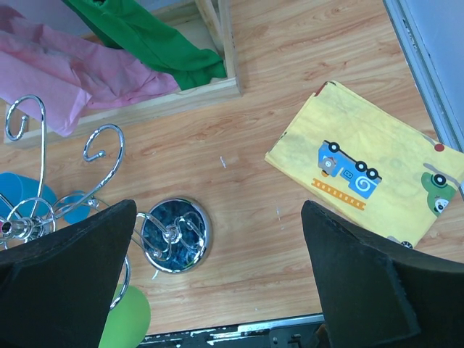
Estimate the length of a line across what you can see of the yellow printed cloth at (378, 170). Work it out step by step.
Real size ≈ 28.4 cm
Edges: (292, 121), (444, 208)
Size in the image = √((444 - 292)² + (208 - 121)²) = 175 px
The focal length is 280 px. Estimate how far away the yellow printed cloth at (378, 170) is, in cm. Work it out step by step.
Depth = focal length · real size / size in the image = 280 · 28.4 / 175 = 45.4 cm
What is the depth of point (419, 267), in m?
0.07
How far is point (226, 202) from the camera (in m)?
0.54
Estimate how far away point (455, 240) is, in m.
0.44
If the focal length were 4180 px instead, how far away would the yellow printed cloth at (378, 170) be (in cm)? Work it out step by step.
Depth = focal length · real size / size in the image = 4180 · 28.4 / 175 = 678.4 cm
